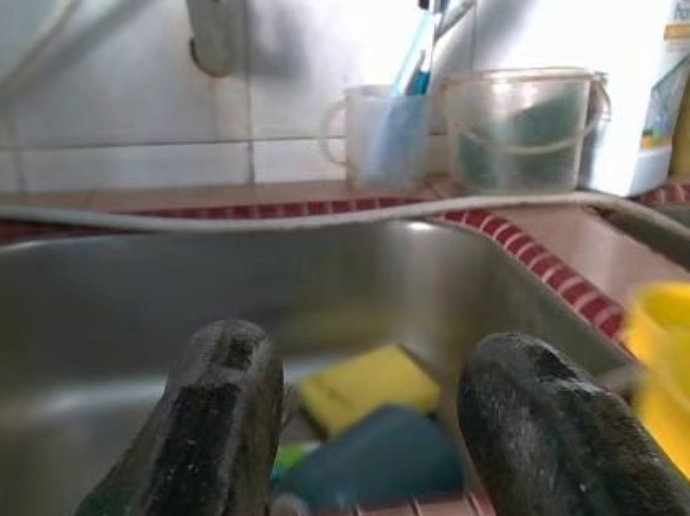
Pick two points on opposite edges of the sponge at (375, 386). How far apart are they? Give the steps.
Physical size ≈ 9.7 cm
Edge pixels: (302, 404), (426, 375)
Size in the image = √((426 - 302)² + (404 - 375)²) = 127 px
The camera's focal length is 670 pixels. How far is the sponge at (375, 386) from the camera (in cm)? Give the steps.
Depth = focal length · physical size / size in the image = 670 · 9.7 / 127 = 51.2 cm
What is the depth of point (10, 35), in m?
0.49
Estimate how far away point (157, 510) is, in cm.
6.0
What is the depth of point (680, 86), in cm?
51.9
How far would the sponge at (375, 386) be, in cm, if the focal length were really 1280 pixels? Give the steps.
Depth = focal length · physical size / size in the image = 1280 · 9.7 / 127 = 97.8 cm
